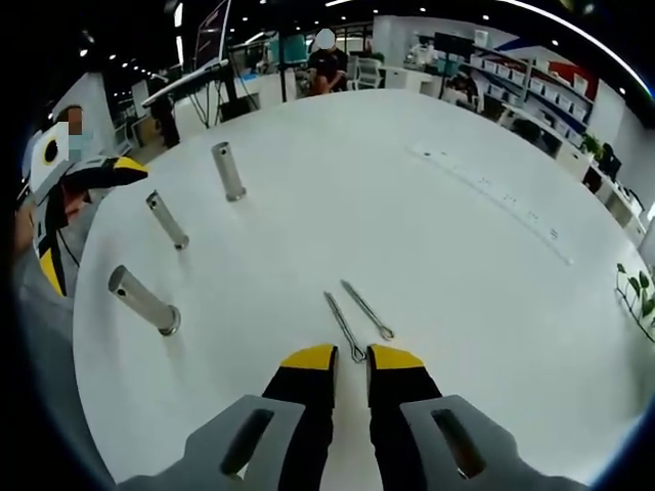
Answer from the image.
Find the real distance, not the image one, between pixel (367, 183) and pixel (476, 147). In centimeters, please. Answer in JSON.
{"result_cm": 28.9}
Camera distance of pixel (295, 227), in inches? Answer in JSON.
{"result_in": 7.3}
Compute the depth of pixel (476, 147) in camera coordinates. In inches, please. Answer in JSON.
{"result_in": 13.1}
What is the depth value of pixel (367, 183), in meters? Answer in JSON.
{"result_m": 0.229}
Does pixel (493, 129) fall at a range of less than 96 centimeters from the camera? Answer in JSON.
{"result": true}
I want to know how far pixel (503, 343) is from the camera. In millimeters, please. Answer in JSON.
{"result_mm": 116}
